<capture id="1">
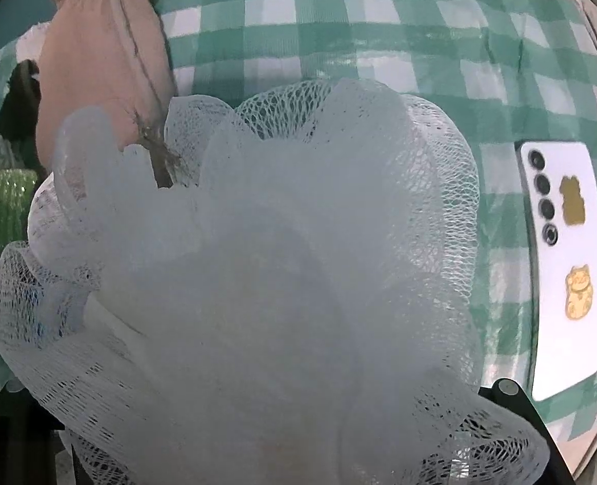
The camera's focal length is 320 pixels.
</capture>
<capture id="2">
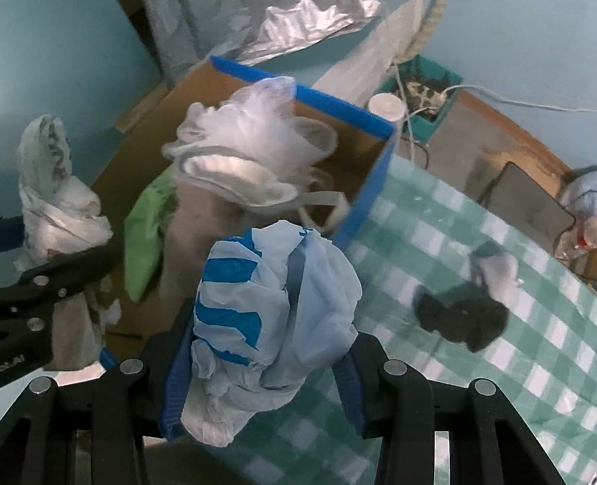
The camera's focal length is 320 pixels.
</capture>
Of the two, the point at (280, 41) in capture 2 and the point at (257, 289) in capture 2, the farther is the point at (280, 41) in capture 2.
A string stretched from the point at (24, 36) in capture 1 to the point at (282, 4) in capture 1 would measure 0.21 m.
